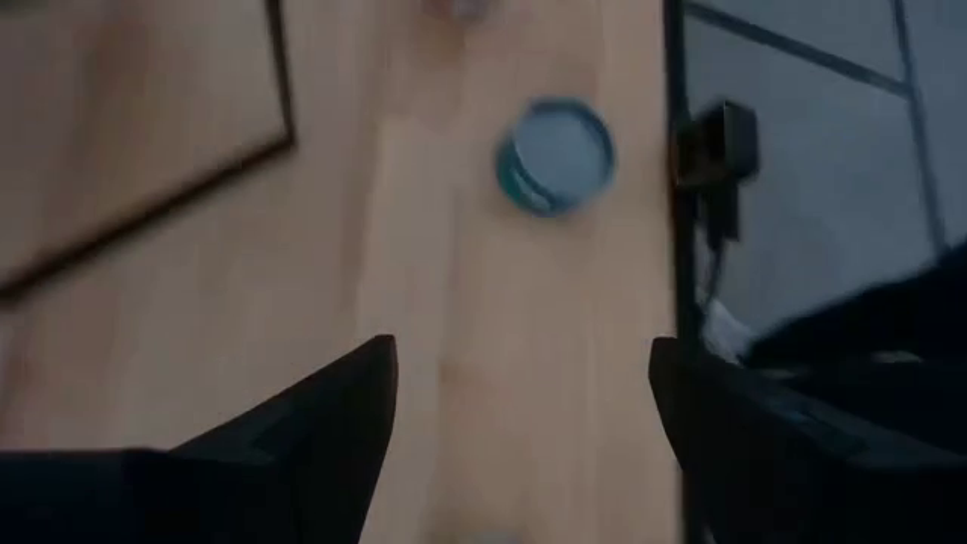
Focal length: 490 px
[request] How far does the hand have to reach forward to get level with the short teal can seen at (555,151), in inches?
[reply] Approx. 7.4 inches.
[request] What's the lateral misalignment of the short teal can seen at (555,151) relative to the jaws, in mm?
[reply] Right: 28 millimetres.
